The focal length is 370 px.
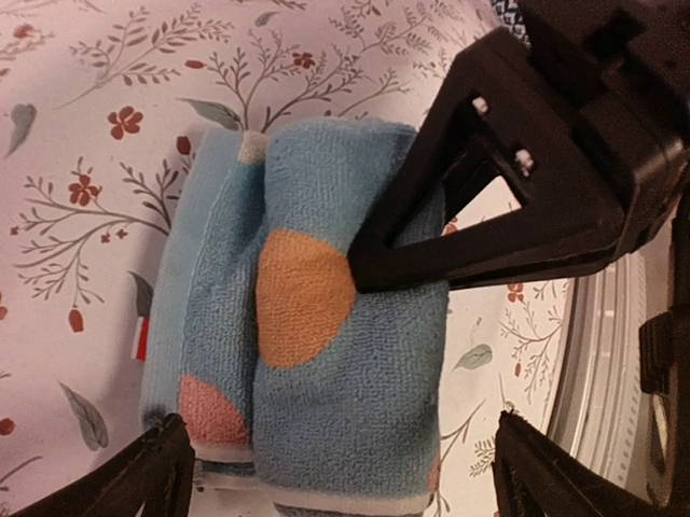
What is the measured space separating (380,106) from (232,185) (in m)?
0.121

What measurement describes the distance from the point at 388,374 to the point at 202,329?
0.055 m

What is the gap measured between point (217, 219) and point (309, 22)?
0.536 ft

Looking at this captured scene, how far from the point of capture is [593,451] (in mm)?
207

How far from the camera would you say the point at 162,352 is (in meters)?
0.098

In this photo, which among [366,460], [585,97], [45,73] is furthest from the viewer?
[45,73]

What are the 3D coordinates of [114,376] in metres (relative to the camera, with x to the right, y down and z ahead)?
(-0.078, 0.043, 0.106)

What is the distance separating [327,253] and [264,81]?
0.368 feet

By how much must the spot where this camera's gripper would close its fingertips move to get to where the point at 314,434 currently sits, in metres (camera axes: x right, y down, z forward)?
(-0.008, -0.001, 0.000)

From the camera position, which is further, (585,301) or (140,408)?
(585,301)

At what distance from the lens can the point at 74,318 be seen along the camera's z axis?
104 millimetres

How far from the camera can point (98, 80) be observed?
0.427 feet

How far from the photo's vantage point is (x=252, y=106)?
163 millimetres

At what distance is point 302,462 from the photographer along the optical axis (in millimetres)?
90

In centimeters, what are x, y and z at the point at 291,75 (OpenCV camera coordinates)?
(-2.7, -9.5, 18.0)

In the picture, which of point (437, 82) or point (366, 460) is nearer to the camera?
point (366, 460)

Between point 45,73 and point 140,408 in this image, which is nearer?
point 140,408

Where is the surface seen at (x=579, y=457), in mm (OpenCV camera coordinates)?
(171, 147, 198)

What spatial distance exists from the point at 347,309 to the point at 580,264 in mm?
73

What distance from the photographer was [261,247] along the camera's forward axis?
0.376 ft

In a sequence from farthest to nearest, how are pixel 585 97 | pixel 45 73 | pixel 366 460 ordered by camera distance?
pixel 45 73
pixel 366 460
pixel 585 97

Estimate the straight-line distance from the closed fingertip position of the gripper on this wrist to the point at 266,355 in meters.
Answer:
0.032

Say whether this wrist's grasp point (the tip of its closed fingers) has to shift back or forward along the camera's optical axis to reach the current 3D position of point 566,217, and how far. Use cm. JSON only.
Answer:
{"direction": "back", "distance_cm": 2.3}

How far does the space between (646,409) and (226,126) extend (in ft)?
1.443

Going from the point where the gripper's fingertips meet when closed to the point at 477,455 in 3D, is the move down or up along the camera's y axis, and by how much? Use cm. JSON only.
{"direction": "down", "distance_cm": 5.2}

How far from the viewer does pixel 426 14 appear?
0.895 feet

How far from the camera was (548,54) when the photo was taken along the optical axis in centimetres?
6.9
